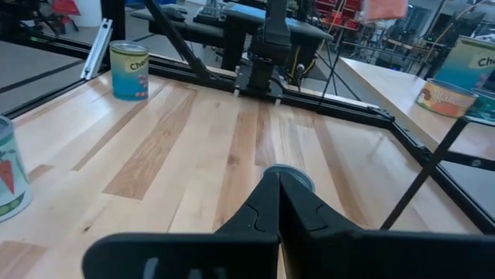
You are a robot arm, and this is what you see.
Q: In image pixels, stepping by dx = x of the small can at pixel column 129, row 53 minus x of the yellow can at pixel column 442, row 98 moves you which way, left or right?
A: Left
Q: To move the view from the yellow can at pixel column 442, row 98 over to the small can at pixel column 129, row 53, should the camera pan left or right?
A: Left
